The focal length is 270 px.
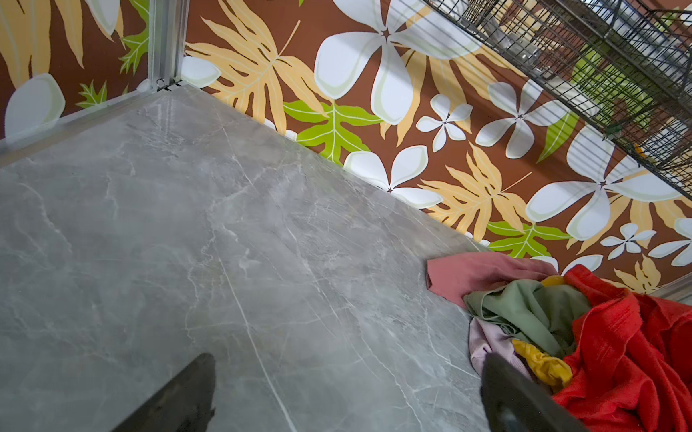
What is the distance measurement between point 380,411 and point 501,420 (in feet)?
0.689

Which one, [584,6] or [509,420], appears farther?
[584,6]

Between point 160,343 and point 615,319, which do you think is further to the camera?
point 615,319

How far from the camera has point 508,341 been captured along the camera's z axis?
14.41 inches

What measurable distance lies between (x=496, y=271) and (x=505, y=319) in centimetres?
10.8

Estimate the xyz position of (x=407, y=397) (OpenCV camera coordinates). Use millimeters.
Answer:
(64, 177, 279)

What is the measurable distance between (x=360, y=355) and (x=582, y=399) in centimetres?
24.8

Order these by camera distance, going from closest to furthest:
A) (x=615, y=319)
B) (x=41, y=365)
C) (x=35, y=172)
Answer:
1. (x=41, y=365)
2. (x=35, y=172)
3. (x=615, y=319)

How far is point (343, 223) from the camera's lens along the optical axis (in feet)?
1.377

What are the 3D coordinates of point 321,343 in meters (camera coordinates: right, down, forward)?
(-0.025, 0.121, 0.273)

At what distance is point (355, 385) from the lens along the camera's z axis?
0.857 feet

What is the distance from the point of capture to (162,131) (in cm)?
36.6

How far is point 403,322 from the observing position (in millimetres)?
343

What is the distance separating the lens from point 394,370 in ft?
0.959

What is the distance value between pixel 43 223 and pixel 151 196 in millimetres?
83

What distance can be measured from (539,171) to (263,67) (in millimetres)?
557

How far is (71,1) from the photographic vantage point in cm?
30.7

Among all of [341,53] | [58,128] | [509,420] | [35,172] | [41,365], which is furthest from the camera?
[341,53]

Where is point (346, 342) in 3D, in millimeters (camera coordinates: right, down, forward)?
(1, 127, 288)

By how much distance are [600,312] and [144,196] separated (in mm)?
530

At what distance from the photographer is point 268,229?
0.340m

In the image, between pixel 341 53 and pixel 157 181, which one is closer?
pixel 157 181

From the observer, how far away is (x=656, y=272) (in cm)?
63.7
